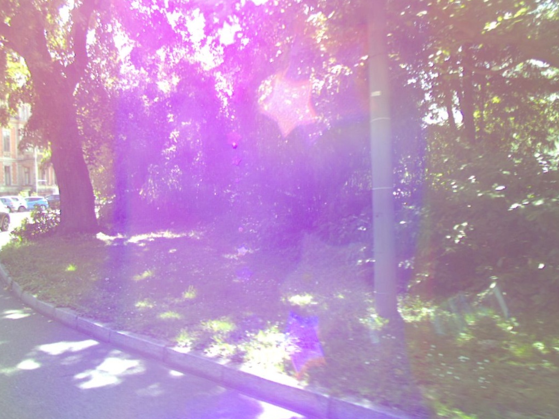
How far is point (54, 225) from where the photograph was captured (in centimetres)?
1460

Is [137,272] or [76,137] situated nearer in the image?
[137,272]

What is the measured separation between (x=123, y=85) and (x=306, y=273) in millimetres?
15082

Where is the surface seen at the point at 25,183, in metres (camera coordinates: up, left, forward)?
(3.28, 32.60, 67.19)

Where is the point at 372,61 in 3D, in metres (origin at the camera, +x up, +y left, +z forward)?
(1.46, -0.93, 5.59)

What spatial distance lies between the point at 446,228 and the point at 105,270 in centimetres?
565

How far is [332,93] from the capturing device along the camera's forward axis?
929 cm

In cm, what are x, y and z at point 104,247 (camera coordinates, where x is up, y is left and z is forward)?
(-86, 410, 1244)

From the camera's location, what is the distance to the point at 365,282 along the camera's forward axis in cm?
764

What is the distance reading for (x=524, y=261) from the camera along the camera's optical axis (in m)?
6.15

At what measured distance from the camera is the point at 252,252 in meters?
11.0

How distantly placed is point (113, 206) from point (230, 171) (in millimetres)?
7620

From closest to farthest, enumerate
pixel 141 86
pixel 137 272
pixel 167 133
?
pixel 137 272, pixel 167 133, pixel 141 86

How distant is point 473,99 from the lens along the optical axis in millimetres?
12647

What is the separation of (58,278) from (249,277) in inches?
119

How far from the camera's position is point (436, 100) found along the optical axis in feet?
36.0

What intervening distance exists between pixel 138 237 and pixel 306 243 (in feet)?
20.2

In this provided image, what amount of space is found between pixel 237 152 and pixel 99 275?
653 cm

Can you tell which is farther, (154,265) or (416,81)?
(416,81)

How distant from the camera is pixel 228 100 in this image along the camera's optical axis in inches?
567

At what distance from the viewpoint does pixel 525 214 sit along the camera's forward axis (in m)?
6.46

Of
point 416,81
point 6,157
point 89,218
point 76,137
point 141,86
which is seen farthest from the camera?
point 6,157

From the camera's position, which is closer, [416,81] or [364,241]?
[364,241]
